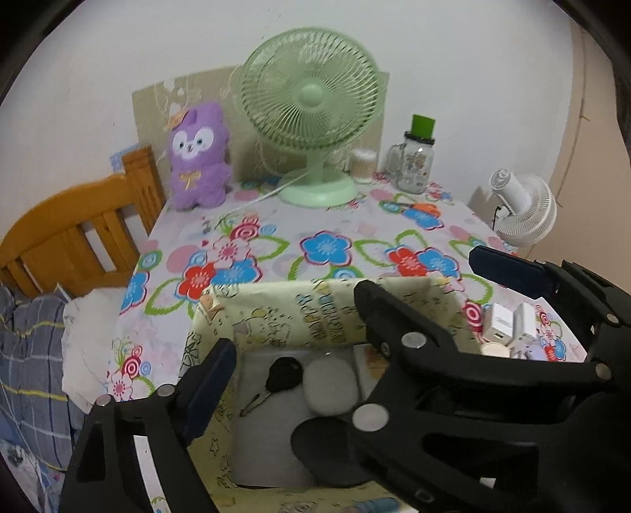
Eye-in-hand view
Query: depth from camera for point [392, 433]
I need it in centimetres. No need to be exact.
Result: About 4 centimetres
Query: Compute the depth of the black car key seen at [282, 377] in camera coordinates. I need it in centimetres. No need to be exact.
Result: About 20 centimetres
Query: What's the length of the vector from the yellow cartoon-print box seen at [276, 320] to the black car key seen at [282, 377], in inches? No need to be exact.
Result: About 2 inches
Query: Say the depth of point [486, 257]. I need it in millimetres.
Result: About 118 millimetres
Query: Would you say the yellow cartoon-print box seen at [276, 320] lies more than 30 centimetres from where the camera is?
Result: No
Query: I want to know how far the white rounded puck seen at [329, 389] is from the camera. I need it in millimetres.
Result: About 187 millimetres
